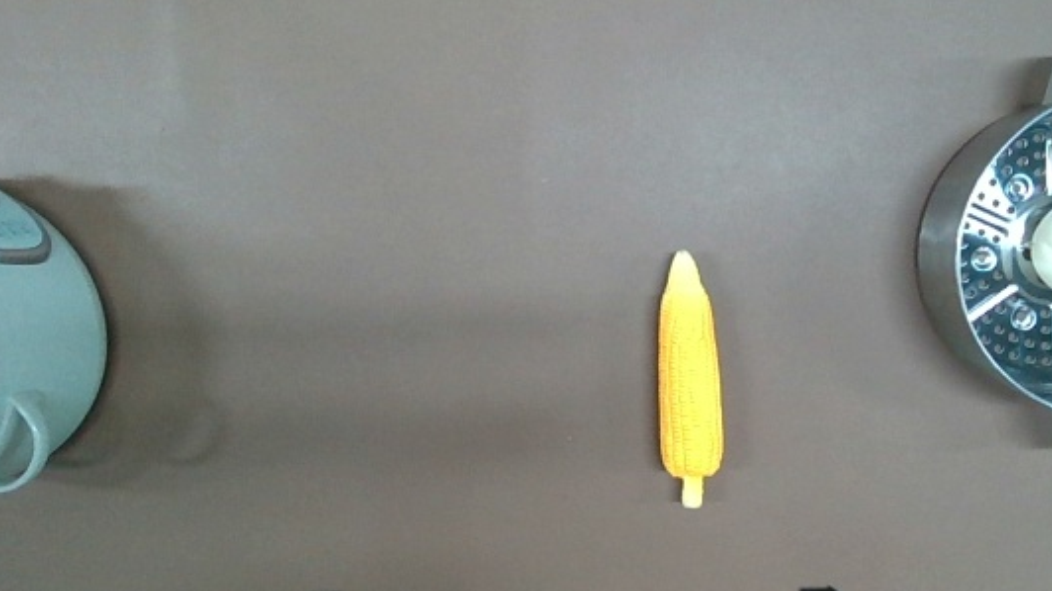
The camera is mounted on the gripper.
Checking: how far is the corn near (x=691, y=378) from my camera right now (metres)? 0.606 metres
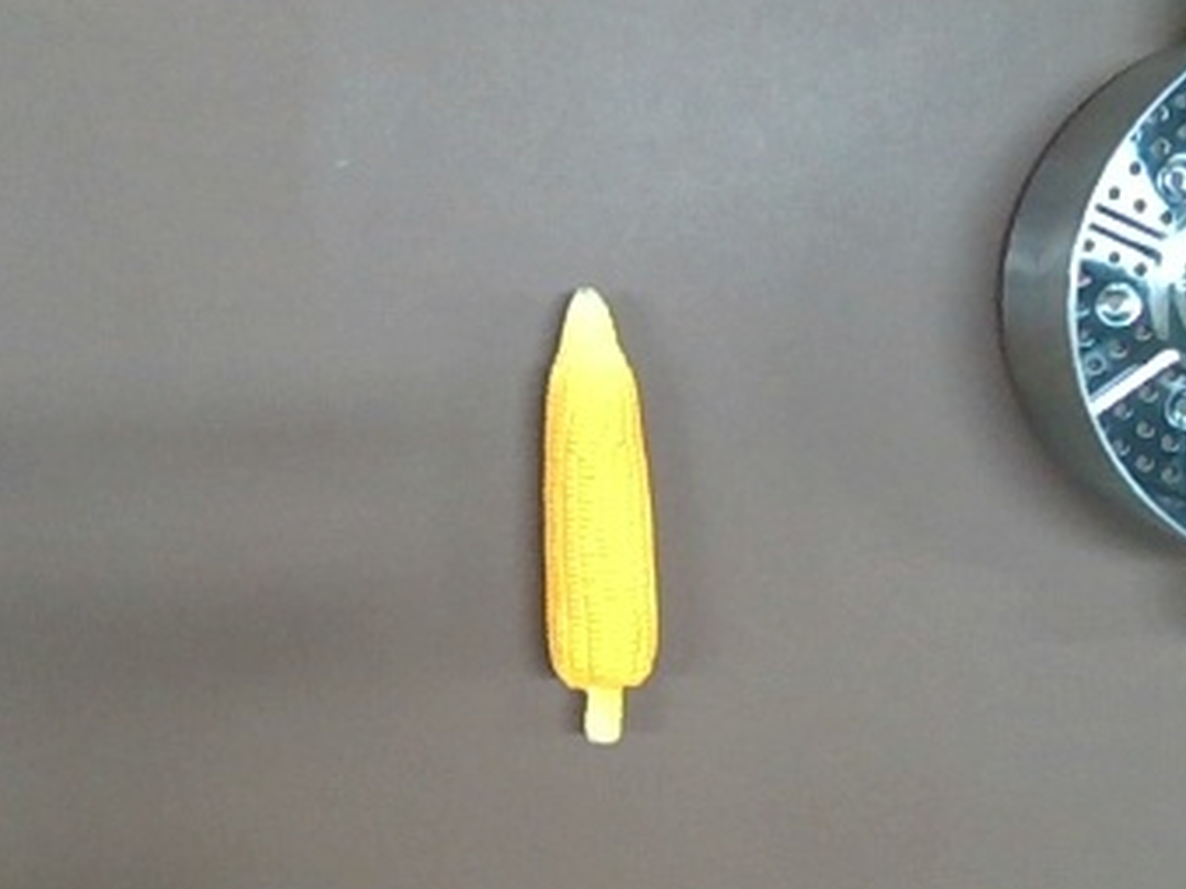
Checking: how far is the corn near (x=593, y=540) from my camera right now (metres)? 0.609 metres
